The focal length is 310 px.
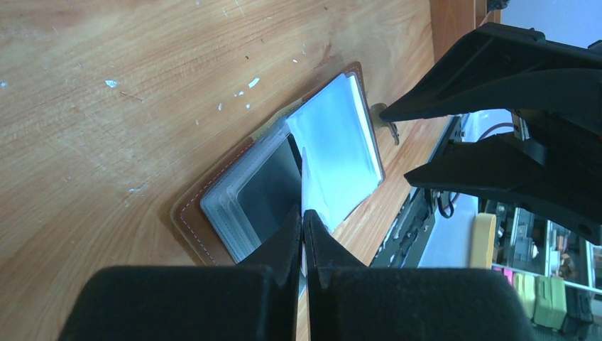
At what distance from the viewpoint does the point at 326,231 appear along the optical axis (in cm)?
10.6

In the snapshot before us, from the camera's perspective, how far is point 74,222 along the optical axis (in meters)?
0.10

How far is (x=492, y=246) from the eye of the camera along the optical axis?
85.0 cm

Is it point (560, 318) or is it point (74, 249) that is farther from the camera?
point (560, 318)

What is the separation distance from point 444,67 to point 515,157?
0.08m

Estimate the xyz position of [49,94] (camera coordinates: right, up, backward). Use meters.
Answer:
(-0.081, 0.025, -0.096)

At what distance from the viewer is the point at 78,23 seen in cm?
10.0

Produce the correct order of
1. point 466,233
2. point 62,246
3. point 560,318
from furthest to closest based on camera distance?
point 560,318 → point 466,233 → point 62,246

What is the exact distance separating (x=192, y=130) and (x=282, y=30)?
84 millimetres

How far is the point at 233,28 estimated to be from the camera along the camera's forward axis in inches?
5.90

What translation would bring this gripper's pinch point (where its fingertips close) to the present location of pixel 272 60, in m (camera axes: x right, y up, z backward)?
(-0.018, 0.082, -0.024)

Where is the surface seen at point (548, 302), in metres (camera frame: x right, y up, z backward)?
(2.550, -1.361, -3.191)

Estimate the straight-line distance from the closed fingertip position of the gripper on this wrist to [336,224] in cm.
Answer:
7.9

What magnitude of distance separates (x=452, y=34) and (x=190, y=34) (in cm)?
36.7

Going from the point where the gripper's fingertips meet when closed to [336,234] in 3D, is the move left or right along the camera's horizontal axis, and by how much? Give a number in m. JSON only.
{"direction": "right", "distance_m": 0.025}

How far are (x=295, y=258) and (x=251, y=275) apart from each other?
51 millimetres

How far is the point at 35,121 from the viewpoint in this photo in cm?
9.4

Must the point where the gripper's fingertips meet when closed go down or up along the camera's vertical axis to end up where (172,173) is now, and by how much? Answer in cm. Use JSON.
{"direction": "up", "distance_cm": 1.9}

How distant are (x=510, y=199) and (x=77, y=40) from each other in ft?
0.78

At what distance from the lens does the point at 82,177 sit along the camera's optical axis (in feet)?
0.34

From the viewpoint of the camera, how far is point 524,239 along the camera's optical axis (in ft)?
12.77

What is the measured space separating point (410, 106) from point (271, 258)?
0.15 m

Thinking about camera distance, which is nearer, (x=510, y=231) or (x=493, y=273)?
(x=493, y=273)

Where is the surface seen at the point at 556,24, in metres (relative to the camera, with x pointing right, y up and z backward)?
(0.475, 0.283, -0.574)

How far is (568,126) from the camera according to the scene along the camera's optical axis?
0.536 ft

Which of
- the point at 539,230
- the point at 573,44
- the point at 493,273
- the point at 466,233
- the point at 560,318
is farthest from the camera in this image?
the point at 539,230
